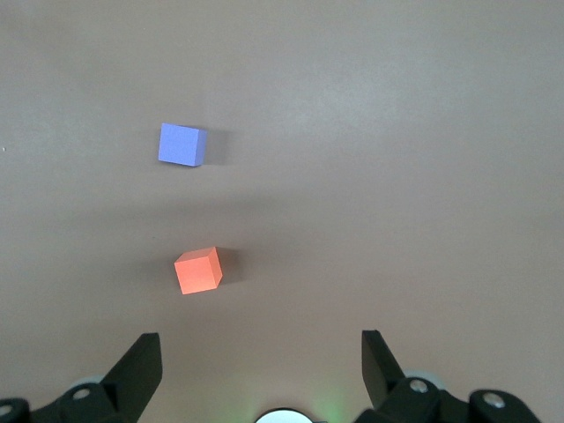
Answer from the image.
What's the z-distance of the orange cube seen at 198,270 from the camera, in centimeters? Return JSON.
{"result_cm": 59.7}
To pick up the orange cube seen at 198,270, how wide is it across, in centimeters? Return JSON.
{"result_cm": 8.4}
